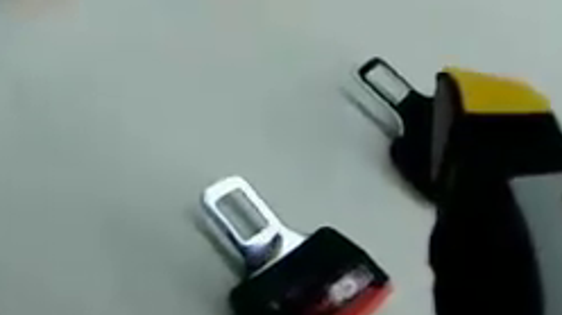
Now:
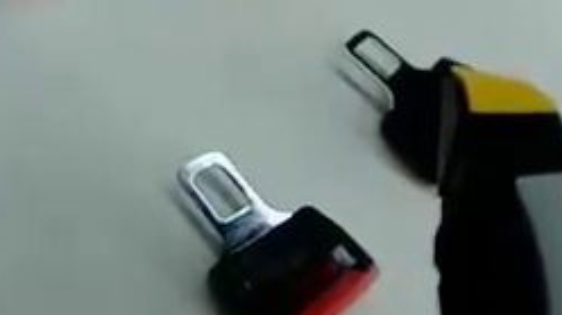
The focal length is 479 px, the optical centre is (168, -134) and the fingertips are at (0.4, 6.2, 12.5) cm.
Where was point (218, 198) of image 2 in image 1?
[240, 221]
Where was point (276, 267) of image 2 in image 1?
[296, 285]
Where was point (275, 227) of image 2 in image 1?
[294, 248]
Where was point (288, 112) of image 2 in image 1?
[303, 137]
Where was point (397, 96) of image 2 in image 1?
[405, 122]
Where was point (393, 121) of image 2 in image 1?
[401, 145]
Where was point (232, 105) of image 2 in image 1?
[246, 131]
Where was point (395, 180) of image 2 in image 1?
[405, 202]
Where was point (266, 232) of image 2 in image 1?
[286, 252]
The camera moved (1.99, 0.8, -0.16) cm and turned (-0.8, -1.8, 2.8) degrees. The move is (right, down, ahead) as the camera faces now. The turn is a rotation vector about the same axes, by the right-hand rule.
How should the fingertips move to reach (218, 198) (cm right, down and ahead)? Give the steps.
Match in image 1: (240, 221)
Lens distortion: too large to triangulate
Depth by eye ≈ 16.1 cm
Right of the camera ≈ 2.1 cm
Down from the camera ≈ 13.6 cm
Offset = (right, down, depth) - fingertips = (2.1, 13.6, 16.1) - (0.4, 6.2, 12.5) = (1.7, 7.4, 3.6) cm
Between the fingers? no
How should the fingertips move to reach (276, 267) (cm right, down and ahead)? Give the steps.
Match in image 1: (296, 285)
Lens distortion: too large to triangulate
Depth by eye ≈ 11.6 cm
Right of the camera ≈ 3.6 cm
Down from the camera ≈ 13.5 cm
Offset = (right, down, depth) - fingertips = (3.6, 13.5, 11.6) - (0.4, 6.2, 12.5) = (3.2, 7.3, -0.9) cm
Between the fingers? no
